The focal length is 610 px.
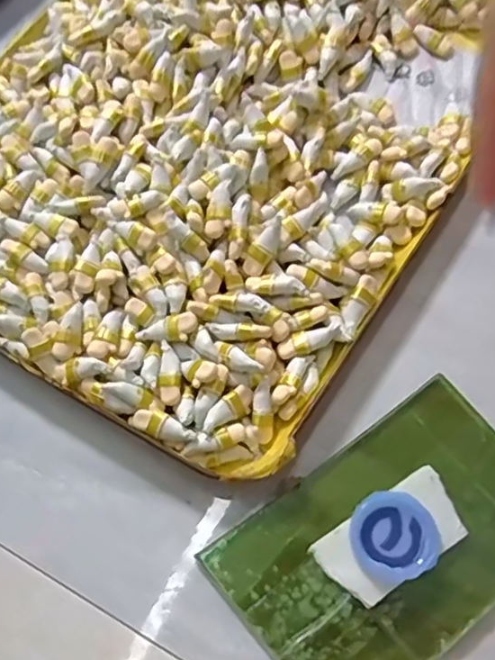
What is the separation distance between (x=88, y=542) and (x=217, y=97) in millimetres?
179

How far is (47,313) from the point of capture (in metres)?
0.22

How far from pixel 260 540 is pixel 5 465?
0.311 ft

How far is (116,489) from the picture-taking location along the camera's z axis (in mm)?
205

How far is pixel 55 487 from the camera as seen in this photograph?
0.20 metres

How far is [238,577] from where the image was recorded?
18.7 cm

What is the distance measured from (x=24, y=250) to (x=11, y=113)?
0.218 ft

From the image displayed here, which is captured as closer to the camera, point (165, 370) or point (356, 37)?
point (165, 370)

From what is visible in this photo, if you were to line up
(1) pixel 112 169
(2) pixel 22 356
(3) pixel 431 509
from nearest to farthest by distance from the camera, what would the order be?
1. (3) pixel 431 509
2. (2) pixel 22 356
3. (1) pixel 112 169

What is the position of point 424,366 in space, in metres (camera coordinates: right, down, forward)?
(0.063, 0.014, 0.227)

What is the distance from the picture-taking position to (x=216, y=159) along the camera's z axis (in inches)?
9.27

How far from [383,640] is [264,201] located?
0.16 m

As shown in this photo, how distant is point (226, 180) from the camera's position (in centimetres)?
22.9

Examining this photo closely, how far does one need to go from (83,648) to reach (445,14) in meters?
0.30

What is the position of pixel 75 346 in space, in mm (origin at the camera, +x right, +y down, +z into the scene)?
(-62, 6, 215)

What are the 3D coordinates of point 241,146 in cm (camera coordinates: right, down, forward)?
(-0.3, -6.9, 24.8)

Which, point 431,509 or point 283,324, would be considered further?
point 283,324

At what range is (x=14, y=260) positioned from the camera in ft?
0.75

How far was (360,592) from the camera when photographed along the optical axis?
182mm

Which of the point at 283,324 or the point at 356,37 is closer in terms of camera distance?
the point at 283,324

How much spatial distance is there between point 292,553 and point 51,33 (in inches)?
9.65

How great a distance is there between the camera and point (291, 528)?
195 mm

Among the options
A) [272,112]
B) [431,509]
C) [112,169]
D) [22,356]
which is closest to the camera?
[431,509]
